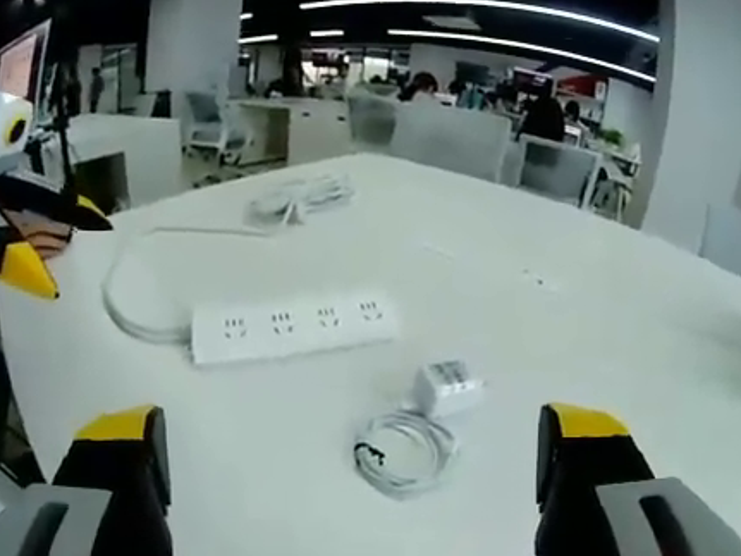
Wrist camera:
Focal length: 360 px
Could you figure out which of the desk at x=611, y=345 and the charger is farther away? the desk
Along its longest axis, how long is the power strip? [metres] 0.197 metres
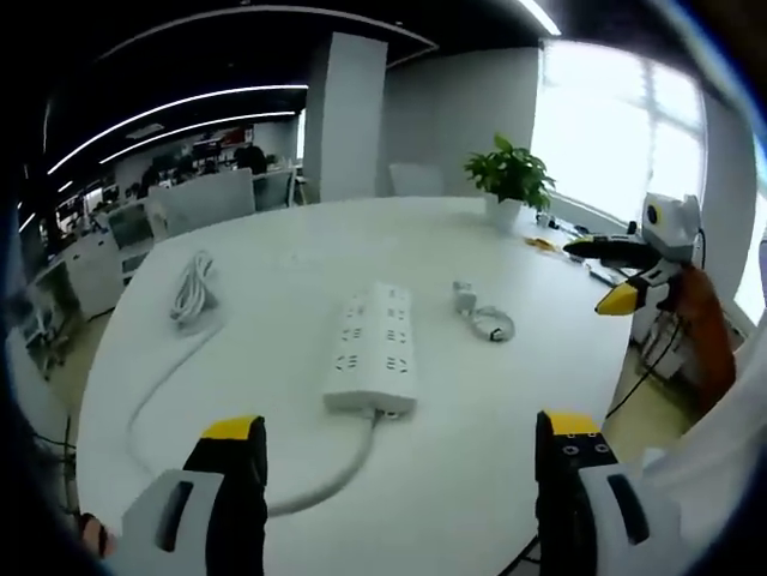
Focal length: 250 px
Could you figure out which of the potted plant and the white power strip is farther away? the potted plant
